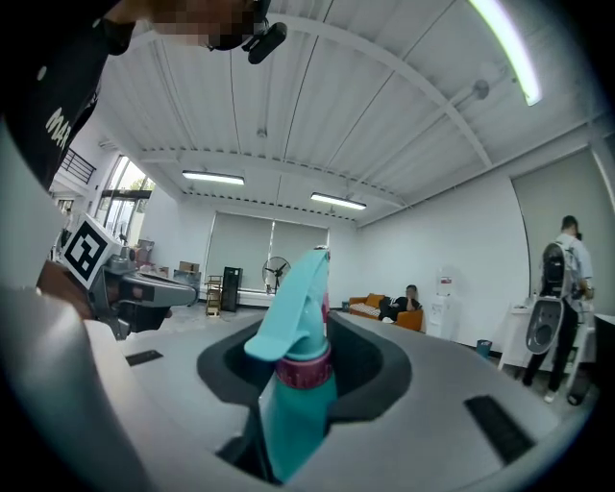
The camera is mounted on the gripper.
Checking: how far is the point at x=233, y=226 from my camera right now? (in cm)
373.0 centimeters.

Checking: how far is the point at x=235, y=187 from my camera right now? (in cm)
300.1 centimeters.

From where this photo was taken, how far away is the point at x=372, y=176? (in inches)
89.6 inches.

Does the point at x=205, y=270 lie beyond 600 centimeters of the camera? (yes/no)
No.

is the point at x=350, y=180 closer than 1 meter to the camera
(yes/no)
No.

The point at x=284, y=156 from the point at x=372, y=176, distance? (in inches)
59.5 inches.

